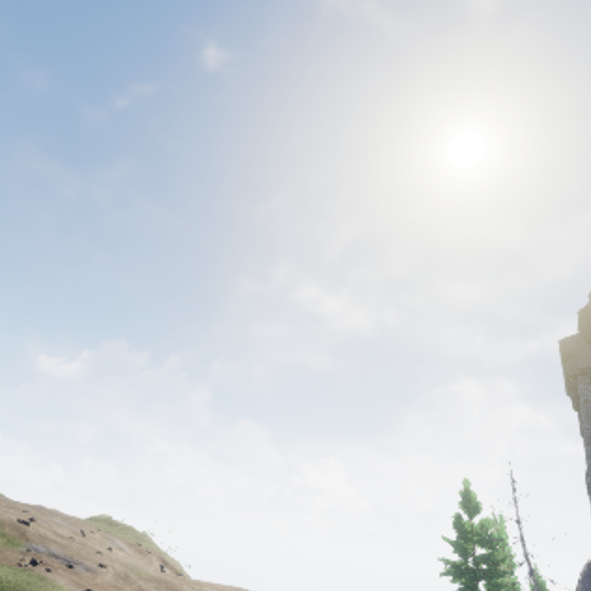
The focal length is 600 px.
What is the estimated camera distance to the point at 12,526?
17.2 metres

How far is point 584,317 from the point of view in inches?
1310

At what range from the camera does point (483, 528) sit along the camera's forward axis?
4466 centimetres

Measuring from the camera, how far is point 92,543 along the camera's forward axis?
20.8 metres

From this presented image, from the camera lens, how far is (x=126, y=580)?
15869mm
